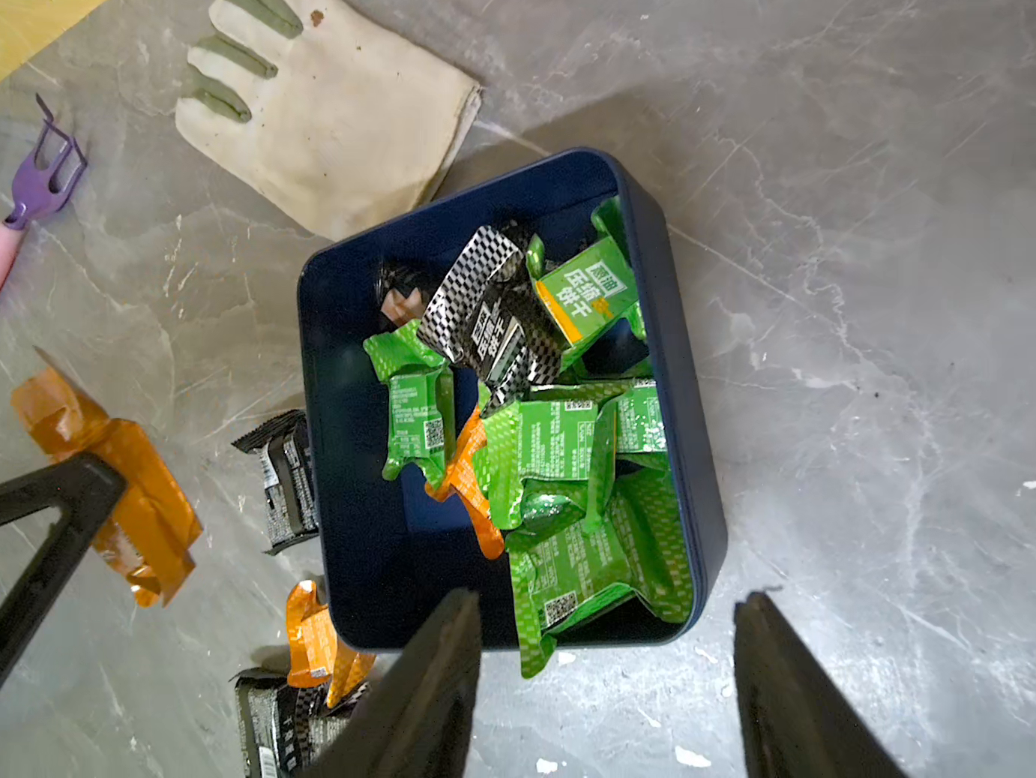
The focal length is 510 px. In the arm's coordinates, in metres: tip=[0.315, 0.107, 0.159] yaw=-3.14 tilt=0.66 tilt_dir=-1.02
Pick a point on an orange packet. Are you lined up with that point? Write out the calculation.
Orange packet: at (324, 657)
Spot straight below the gripper: (712, 484)
Gap right in the image: about -0.229 m
Gap up in the image: about -0.113 m
Image right, in the arm's axes = (cos(yaw), sin(yaw)) = (cos(-3.14), sin(-3.14)) = (-1.000, -0.002)
Image up, in the arm's axes = (-sin(yaw), cos(yaw)) = (0.002, -1.000)
Move = gap right * image right + gap up * image up = -0.229 * (-1.000, -0.002) + (-0.113) * (0.002, -1.000) = (0.229, 0.113) m
New position = tip + move = (0.315, 0.107) + (0.229, 0.113) = (0.544, 0.220) m
Length of the move = sqrt(0.229^2 + 0.113^2) = 0.255 m
Lined up (within 0.02 m)? 0.255 >= 0.02, so no
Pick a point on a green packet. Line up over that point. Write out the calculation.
Green packet: at (414, 373)
Spot straight below the gripper: (712, 484)
Gap right in the image: about -0.167 m
Gap up in the image: about 0.044 m
Image right, in the arm's axes = (cos(yaw), sin(yaw)) = (cos(-3.14), sin(-3.14)) = (-1.000, -0.002)
Image up, in the arm's axes = (-sin(yaw), cos(yaw)) = (0.002, -1.000)
Move = gap right * image right + gap up * image up = -0.167 * (-1.000, -0.002) + 0.044 * (0.002, -1.000) = (0.167, -0.044) m
New position = tip + move = (0.315, 0.107) + (0.167, -0.044) = (0.482, 0.063) m
Length of the move = sqrt(0.167^2 + (-0.044)^2) = 0.173 m
Lined up before moving (within 0.02 m)? 0.173 >= 0.02, so no
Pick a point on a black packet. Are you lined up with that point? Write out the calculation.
Black packet: at (275, 442)
Spot straight below the gripper: (712, 484)
Gap right in the image: about -0.279 m
Gap up in the image: about 0.002 m
Image right, in the arm's axes = (cos(yaw), sin(yaw)) = (cos(-3.14), sin(-3.14)) = (-1.000, -0.002)
Image up, in the arm's axes = (-sin(yaw), cos(yaw)) = (0.002, -1.000)
Move = gap right * image right + gap up * image up = -0.279 * (-1.000, -0.002) + 0.002 * (0.002, -1.000) = (0.279, -0.001) m
New position = tip + move = (0.315, 0.107) + (0.279, -0.001) = (0.594, 0.106) m
Length of the move = sqrt(0.279^2 + (-0.001)^2) = 0.279 m
Lined up (within 0.02 m)? 0.279 >= 0.02, so no
